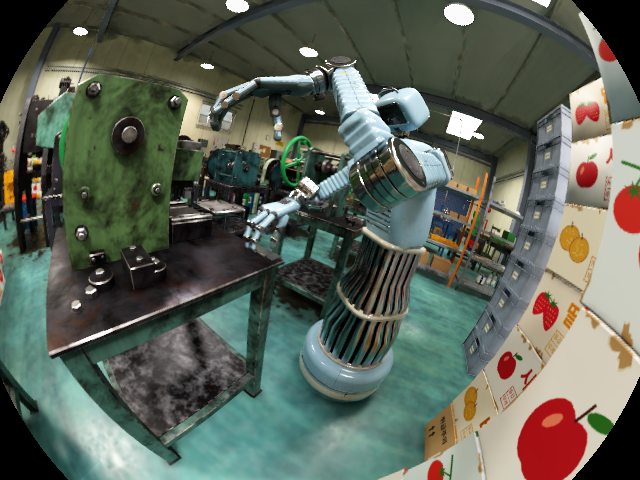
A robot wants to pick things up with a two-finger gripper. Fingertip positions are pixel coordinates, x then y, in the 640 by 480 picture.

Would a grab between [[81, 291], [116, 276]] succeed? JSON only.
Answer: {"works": true}

